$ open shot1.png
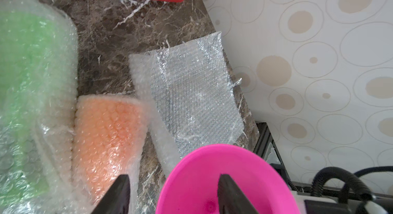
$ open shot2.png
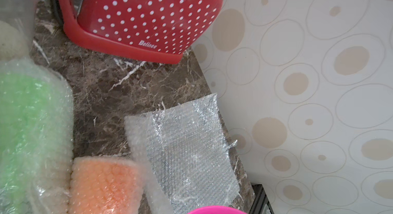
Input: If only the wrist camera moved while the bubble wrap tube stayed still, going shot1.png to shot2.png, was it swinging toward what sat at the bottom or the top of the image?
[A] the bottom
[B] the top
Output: B
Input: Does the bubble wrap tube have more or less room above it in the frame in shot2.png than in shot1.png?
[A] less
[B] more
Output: B
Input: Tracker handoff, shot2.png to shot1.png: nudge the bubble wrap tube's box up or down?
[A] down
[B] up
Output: B
